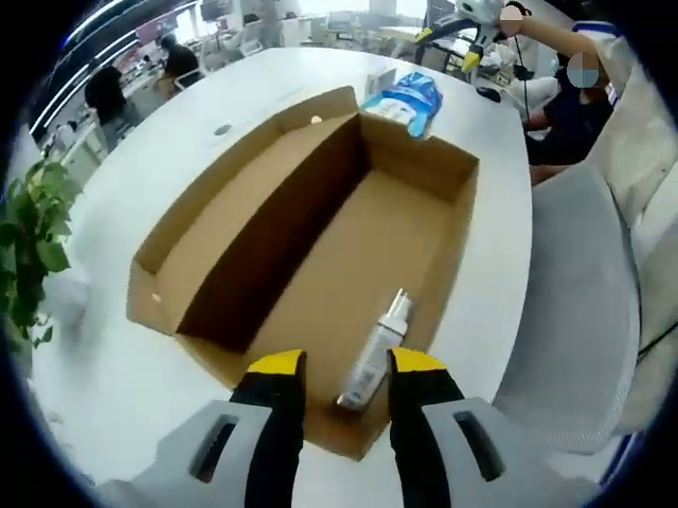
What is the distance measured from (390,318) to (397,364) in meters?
0.101

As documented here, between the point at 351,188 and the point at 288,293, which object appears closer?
the point at 288,293

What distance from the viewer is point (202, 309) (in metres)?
0.141

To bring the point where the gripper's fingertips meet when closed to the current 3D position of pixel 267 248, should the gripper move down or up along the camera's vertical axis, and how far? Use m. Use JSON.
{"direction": "up", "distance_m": 0.054}

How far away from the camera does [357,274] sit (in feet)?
0.764

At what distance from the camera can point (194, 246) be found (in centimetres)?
18.9

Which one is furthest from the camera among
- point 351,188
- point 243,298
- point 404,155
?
point 351,188

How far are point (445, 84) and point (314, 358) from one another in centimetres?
78.4

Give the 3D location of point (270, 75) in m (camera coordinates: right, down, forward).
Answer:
(-0.237, -0.545, 0.502)

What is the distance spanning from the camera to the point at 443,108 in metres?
0.416

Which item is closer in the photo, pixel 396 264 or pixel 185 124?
pixel 396 264

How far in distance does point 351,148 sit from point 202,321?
24.2 cm

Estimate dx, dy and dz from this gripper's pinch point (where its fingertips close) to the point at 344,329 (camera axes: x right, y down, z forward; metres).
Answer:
(0.000, 0.025, 0.083)

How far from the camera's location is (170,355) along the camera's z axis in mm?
181

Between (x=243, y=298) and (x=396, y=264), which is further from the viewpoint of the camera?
(x=396, y=264)

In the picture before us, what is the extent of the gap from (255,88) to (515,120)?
775 mm

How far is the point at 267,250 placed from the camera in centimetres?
19.7

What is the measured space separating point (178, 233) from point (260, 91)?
17.73 inches

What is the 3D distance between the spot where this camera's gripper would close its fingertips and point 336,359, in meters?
0.087

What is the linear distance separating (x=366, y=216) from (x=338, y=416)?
0.715 feet

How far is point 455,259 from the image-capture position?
0.529 ft

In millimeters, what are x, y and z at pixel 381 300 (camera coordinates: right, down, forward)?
(35, 49, 221)

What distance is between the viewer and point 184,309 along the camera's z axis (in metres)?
0.125

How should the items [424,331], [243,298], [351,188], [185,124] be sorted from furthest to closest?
[185,124] → [351,188] → [243,298] → [424,331]

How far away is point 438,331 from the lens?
0.209 m

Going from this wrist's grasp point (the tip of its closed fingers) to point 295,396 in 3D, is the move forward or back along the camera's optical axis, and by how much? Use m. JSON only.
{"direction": "back", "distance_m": 0.057}

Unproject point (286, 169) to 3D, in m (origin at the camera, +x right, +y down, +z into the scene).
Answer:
(-0.055, -0.074, 0.188)
